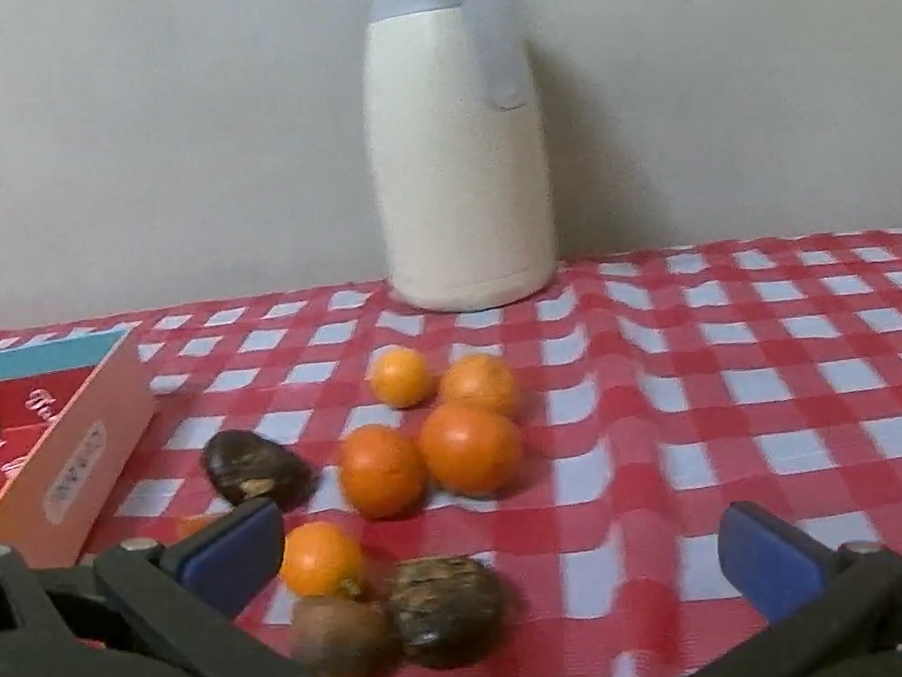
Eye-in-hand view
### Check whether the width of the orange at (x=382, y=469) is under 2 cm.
no

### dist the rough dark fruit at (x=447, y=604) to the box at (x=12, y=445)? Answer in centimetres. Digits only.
34.7

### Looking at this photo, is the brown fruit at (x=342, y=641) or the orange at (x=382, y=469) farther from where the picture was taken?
orange

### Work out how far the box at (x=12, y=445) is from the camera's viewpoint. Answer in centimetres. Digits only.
35.8

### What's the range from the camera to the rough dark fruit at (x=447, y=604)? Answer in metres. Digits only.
0.201

